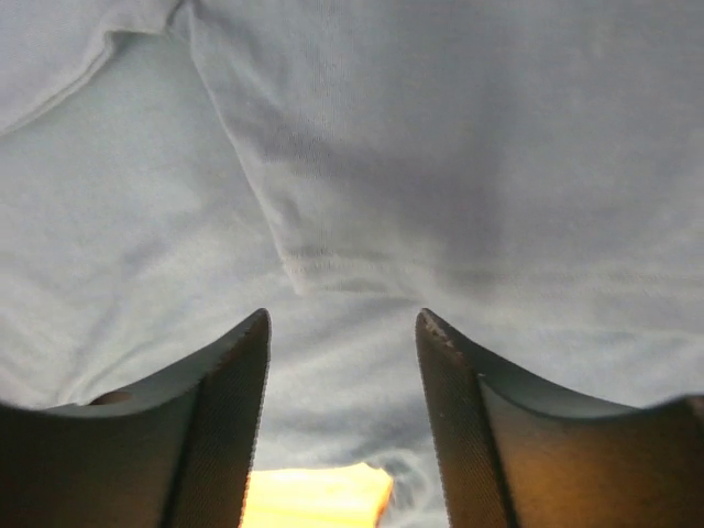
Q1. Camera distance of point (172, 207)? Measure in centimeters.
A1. The distance between the lens and point (172, 207) is 18.7 centimeters.

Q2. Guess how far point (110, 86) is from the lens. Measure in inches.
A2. The depth of point (110, 86) is 6.5 inches.

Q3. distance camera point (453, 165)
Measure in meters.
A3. The distance from the camera to point (453, 165) is 0.151 meters.

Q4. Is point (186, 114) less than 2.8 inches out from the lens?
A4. No

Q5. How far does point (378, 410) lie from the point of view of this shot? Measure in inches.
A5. Point (378, 410) lies at roughly 8.7 inches from the camera.

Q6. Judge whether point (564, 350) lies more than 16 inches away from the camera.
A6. No

